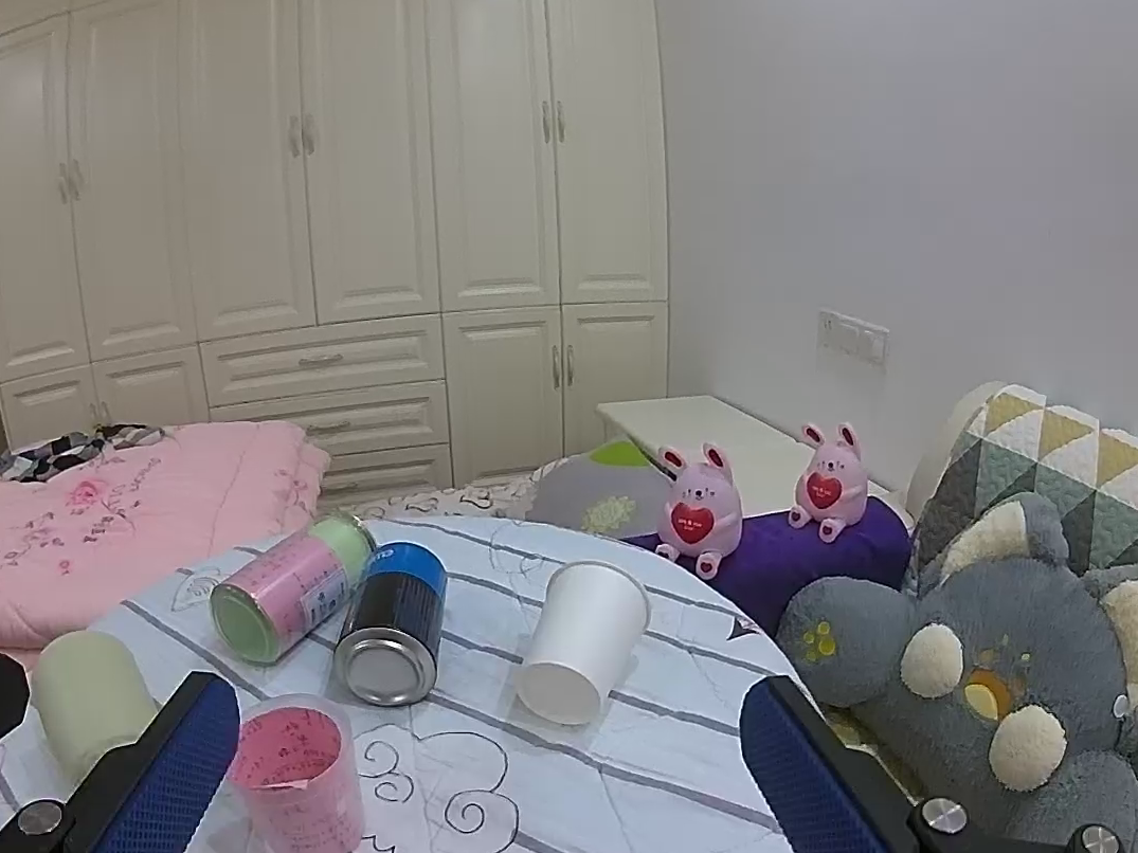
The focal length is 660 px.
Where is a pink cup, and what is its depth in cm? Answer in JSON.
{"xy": [323, 826], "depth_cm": 27.0}
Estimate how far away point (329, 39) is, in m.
1.623
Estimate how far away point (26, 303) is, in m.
1.726
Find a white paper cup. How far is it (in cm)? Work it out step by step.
Position in the image: (593, 616)
Edge pixels: (558, 722), (611, 564)
Size in pixels = sqrt((611 - 558)**2 + (722 - 564)**2) = 167 px
Real size ~ 10.4 cm
Distance = focal length * real size / size in pixels = 660 * 10.4 / 167 = 41.1 cm
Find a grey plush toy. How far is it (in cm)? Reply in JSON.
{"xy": [1023, 677], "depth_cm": 51.4}
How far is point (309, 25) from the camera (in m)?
1.591
